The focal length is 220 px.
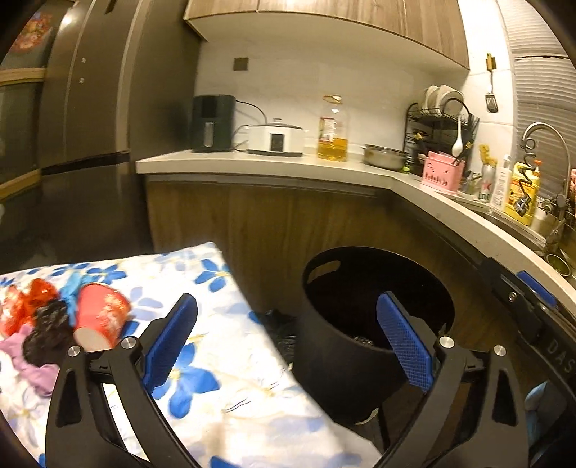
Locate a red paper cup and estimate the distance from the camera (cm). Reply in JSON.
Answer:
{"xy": [102, 317], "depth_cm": 17.9}

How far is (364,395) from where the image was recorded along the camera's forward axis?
0.212m

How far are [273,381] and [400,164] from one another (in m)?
1.132

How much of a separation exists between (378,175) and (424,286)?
0.520 meters

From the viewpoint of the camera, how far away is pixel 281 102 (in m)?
1.099

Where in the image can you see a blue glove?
(72, 288)

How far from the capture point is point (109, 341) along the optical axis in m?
0.171

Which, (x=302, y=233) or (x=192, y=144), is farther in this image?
(x=192, y=144)

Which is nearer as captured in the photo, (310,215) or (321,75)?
(310,215)

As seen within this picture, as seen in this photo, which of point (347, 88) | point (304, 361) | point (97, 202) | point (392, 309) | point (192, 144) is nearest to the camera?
point (392, 309)

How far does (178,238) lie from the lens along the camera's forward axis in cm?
84.4

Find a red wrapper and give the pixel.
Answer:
(21,309)

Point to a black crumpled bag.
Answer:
[50, 331]

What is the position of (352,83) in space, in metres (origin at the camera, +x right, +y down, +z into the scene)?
(0.389, -0.893, 1.043)

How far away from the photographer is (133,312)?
0.846ft

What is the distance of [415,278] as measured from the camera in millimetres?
324

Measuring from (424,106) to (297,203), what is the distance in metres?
0.914

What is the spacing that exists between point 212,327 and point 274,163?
573mm

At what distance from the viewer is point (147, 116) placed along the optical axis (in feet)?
2.245

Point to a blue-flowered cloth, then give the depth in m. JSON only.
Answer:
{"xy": [234, 377], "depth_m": 0.208}

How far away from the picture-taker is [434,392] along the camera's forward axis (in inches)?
1.66

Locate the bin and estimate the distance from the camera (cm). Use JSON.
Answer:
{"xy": [360, 324], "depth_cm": 41.0}

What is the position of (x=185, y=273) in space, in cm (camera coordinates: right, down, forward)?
(-19.0, 7.2, 38.6)
